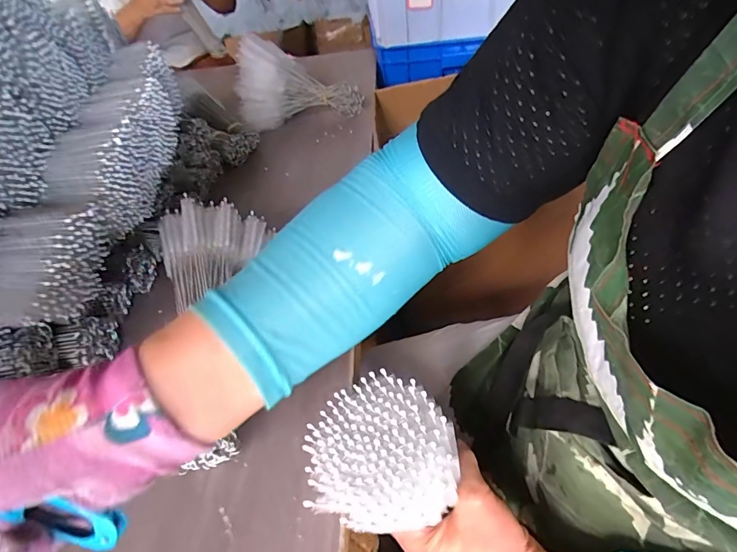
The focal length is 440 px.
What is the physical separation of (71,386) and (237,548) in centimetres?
15.5

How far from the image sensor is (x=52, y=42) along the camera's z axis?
1.441 feet

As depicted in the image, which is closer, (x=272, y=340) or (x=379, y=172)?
(x=272, y=340)

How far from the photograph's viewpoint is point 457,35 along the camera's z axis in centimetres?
96.1

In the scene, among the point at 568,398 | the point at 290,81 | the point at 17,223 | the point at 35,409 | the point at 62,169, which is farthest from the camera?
the point at 290,81

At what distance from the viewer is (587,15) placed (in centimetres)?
17.9

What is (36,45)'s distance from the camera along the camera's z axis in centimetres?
41.4

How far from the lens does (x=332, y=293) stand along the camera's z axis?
0.239 m

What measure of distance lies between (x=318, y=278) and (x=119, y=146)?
0.295 metres

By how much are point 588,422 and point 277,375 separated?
0.212 metres

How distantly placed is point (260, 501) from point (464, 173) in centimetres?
25.0

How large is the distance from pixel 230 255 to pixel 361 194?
0.652 feet

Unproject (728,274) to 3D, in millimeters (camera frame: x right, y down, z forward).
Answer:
(157, -1, 180)

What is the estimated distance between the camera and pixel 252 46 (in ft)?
2.427

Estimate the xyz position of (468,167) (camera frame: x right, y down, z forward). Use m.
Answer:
(0.054, -0.058, 0.233)

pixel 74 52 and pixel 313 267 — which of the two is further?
pixel 74 52

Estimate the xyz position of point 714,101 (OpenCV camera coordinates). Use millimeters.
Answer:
(130, -66, 157)

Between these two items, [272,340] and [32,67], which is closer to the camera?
[272,340]

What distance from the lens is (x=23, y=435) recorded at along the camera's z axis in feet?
0.602

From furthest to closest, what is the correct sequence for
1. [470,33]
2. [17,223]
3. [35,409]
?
[470,33], [17,223], [35,409]

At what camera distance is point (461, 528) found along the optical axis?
0.282 meters

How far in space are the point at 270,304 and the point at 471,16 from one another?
94.8 centimetres

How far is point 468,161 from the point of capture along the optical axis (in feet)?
0.760
